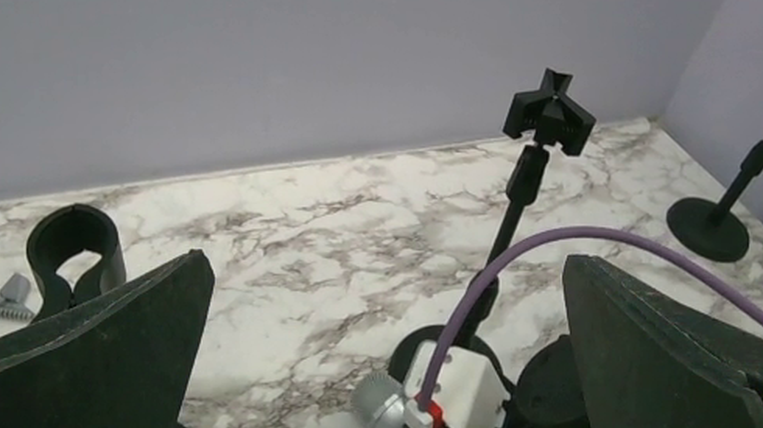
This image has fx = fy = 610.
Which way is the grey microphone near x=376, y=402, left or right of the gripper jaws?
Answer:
Left.
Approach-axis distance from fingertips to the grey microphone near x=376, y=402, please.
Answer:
0.058 metres.
